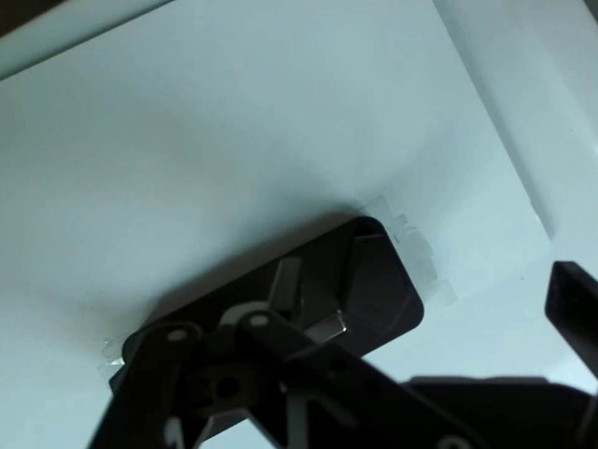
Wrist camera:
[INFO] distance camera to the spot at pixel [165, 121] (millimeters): 236
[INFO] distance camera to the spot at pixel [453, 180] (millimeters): 231
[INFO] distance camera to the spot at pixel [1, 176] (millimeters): 238
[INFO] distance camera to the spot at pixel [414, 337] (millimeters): 233
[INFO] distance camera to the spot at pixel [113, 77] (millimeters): 237
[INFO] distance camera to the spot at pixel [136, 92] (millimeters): 237
